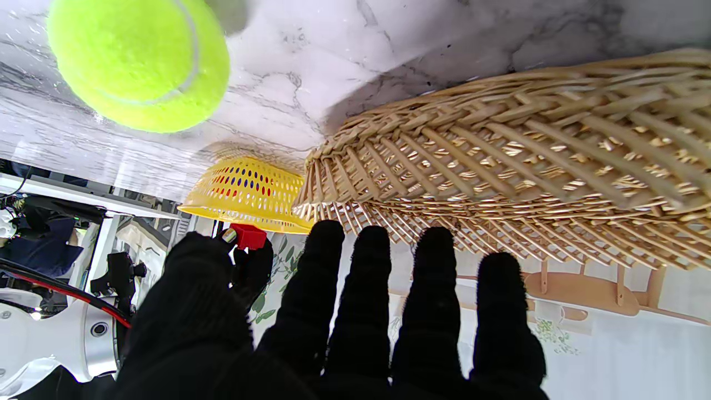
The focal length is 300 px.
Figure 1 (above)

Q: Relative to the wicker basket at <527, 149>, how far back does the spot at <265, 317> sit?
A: Looks like 34.8 in.
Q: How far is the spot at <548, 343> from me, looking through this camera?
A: Maybe 21.9 in.
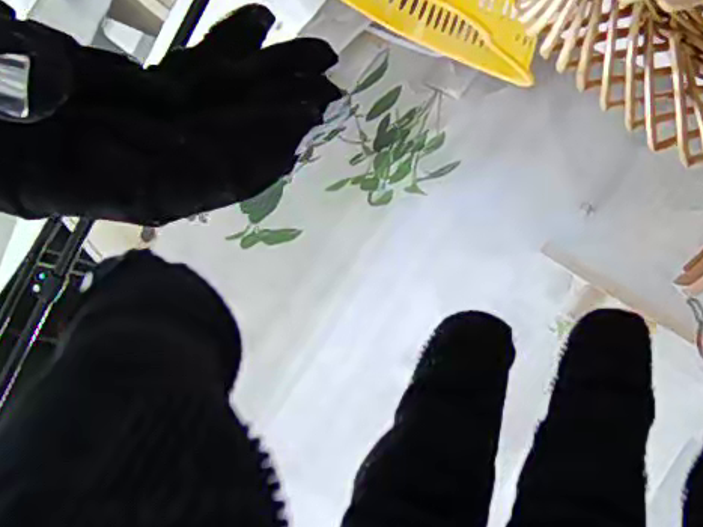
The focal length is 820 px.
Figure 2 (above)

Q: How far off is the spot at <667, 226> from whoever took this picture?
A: About 29.1 in.
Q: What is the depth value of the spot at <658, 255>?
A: Depth: 28.9 in.
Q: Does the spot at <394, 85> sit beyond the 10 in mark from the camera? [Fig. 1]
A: no
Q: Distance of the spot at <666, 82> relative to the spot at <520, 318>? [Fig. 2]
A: That's roughly 20.2 in.
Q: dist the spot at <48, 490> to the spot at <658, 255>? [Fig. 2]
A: ~28.9 in
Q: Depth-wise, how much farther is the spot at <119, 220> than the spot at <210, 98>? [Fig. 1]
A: by 103.7 in
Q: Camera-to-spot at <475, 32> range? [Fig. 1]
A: 5.1 in from the camera.
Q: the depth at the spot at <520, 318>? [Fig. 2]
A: It's about 31.5 in away.
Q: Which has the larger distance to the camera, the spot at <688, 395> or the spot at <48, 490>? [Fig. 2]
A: I think the spot at <688, 395>.
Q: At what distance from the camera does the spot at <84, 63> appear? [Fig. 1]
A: Its depth is about 4.1 in.
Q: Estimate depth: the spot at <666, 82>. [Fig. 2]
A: It's 12.0 in away.
